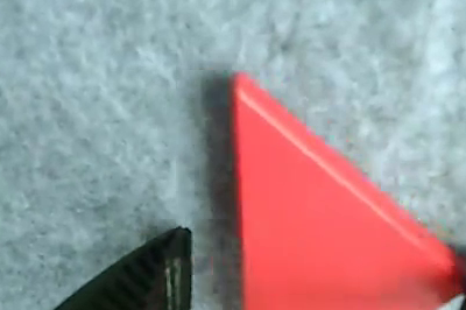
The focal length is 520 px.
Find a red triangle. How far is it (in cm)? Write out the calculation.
Position in the image: (341, 269)
Opposite edges: (242, 248), (434, 238)
Apparent span = √((434 − 242)² + (248 − 238)²) = 192 px
Physical span ≈ 3.9 cm
Distance from the camera = focal length × physical span ÷ apparent span = 520 × 3.9 ÷ 192 = 10.6 cm
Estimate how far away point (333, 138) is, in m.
0.102
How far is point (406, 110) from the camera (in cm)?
9.8
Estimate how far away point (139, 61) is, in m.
0.099
